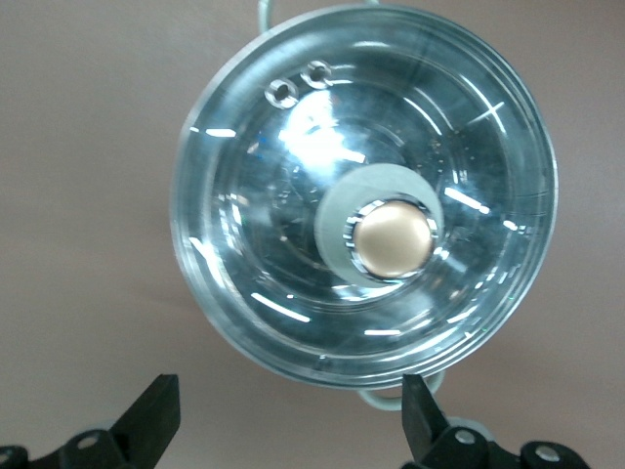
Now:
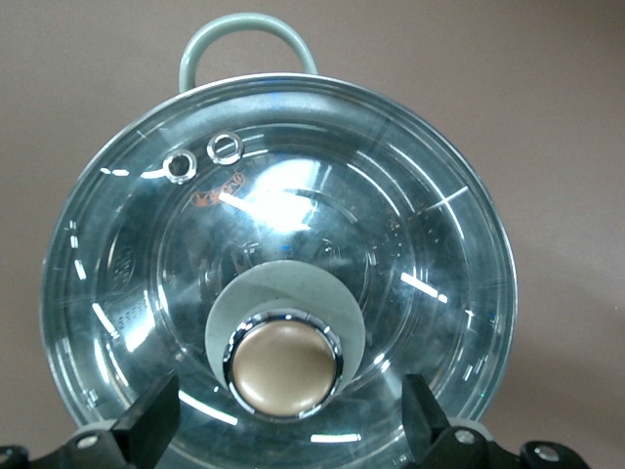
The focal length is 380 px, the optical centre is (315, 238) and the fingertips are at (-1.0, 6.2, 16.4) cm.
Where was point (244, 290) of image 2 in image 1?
[347, 190]
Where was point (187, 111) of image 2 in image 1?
[283, 44]
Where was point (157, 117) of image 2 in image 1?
[261, 49]
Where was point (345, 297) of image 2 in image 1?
[426, 189]
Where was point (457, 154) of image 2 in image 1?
[502, 61]
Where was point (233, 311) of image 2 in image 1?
[342, 206]
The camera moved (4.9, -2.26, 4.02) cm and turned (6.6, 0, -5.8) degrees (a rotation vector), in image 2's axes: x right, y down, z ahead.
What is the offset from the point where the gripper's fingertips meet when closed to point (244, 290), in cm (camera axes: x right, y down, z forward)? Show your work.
In image 1: (347, 190)
Lens distortion: small
With the camera's turn undone = (347, 190) rotated by (-6.6, 0, 5.8) degrees = (349, 237)
Parallax in x = 349 - 244 = 105 px
Pixels from centre = 349 - 315 = 34 px
Depth = (focal length × move right - pixels from centre × move ahead) / parallax = (380 × 4.9 - 34 × 4.02) / 105 = (1862 - 136.68) / 105 = 1725.32 / 105 = 16.4 cm
Right of the camera = (x - centre x) × depth / focal length = (244 - 315) × 16.4 / 380 = -3.1 cm
Down from the camera = (y - centre y) × depth / focal length = (290 - 238) × 16.4 / 380 = 2.2 cm
From the fingertips = (right, down, depth) - fingertips = (-3.1, 2.2, 16.4) - (-1.0, 6.2, 16.4) = (-2.1, -4.0, 0.0) cm
Would the fingertips close on that exact spot? no
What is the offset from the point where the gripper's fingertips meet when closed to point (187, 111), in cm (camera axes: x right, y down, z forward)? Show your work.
In image 1: (283, 44)
Lens distortion: small
With the camera's turn undone = (283, 44) rotated by (-6.6, 0, 5.8) degrees = (301, 94)
Parallax in x = 301 - 187 = 114 px
Pixels from centre = 301 - 315 = -14 px
Depth = (focal length × move right - pixels from centre × move ahead) / parallax = (380 × 4.9 - (-14) × 4.02) / 114 = (1862 - (-56.28)) / 114 = 1918.28 / 114 = 16.8 cm
Right of the camera = (x - centre x) × depth / focal length = (187 - 315) × 16.8 / 380 = -5.7 cm
Down from the camera = (y - centre y) × depth / focal length = (111 - 238) × 16.8 / 380 = -5.6 cm
From the fingertips = (right, down, depth) - fingertips = (-5.7, -5.6, 16.8) - (-1.0, 6.2, 16.4) = (-4.7, -11.8, 0.4) cm
Would the fingertips close on that exact spot? no
